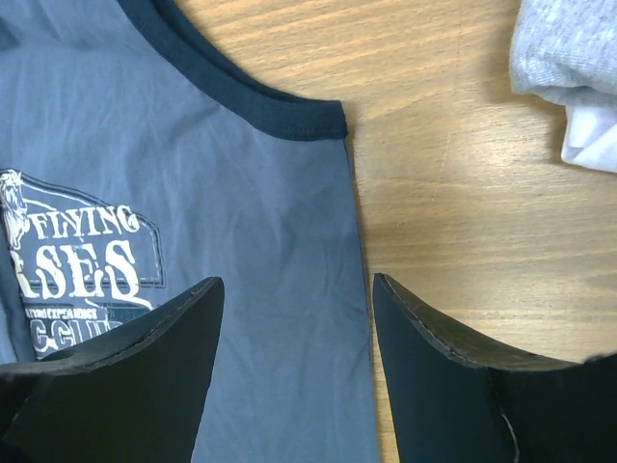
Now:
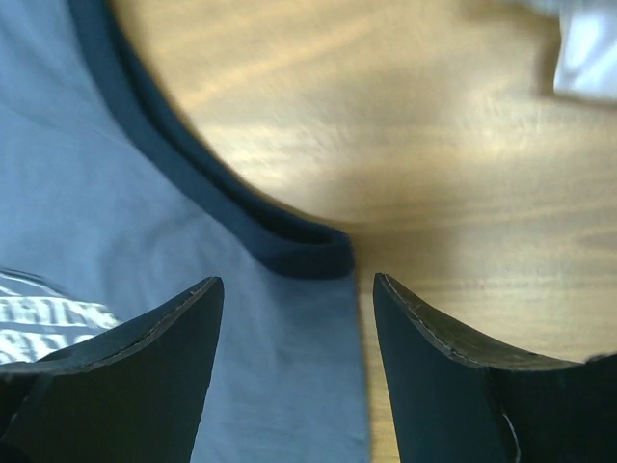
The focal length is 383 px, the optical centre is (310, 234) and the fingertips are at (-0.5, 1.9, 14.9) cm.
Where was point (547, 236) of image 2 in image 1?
[557, 276]
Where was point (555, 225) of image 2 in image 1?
[565, 266]
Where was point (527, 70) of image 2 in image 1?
[541, 141]
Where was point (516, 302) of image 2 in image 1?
[530, 330]
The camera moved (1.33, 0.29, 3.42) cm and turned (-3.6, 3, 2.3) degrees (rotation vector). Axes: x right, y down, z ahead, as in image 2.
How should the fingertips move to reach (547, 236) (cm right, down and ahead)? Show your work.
Match in image 1: (557, 276)
Lens distortion: small
With the camera's turn undone = (557, 276) rotated by (3.6, -3, -2.3) degrees = (530, 242)
Disparity in x = 530 − 547 = -17 px
Pixels from centre = 530 − 310 = 220 px
Depth = (focal length × move right − pixels from centre × move ahead) / disparity = (383 × 1.33 − 220 × 3.42) / (-17) = (509.39 − 752.4) / (-17) = -243.01 / (-17) = 14.3 cm
Right of the camera ≈ 9.0 cm
Down from the camera ≈ 0.1 cm
From the fingertips = (right, down, depth) − fingertips = (9.0, 0.1, 14.3) − (-0.5, 1.9, 14.9) = (9.5, -1.8, -0.6) cm
Between the fingers? no
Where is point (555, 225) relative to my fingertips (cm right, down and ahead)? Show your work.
Match in image 1: (565, 266)
Lens distortion: small
With the camera's turn undone = (565, 266) rotated by (3.6, -3, -2.3) degrees = (537, 232)
Disparity in x = 537 − 555 = -18 px
Pixels from centre = 537 − 310 = 227 px
Depth = (focal length × move right − pixels from centre × move ahead) / disparity = (383 × 1.33 − 227 × 3.42) / (-18) = (509.39 − 776.34) / (-18) = -266.95 / (-18) = 14.8 cm
Right of the camera = (x − centre x) × depth / focal length = (555 − 310) × 14.8 / 383 = 9.5 cm
Down from the camera = (y − centre y) × depth / focal length = (225 − 234) × 14.8 / 383 = -0.3 cm
From the fingertips = (right, down, depth) − fingertips = (9.5, -0.3, 14.8) − (-0.5, 1.9, 14.9) = (10.0, -2.2, -0.1) cm
Between the fingers? no
